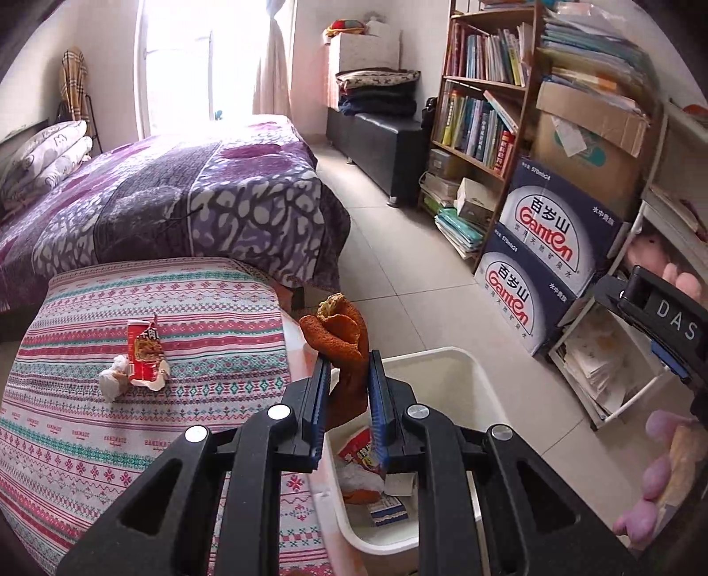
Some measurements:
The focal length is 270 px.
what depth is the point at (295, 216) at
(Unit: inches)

19.7in.

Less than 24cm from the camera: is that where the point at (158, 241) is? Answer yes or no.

No.

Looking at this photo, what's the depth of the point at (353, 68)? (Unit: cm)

140.9cm.

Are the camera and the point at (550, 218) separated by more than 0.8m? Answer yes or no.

No.

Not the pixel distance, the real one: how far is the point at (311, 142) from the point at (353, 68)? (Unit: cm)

83.3cm.

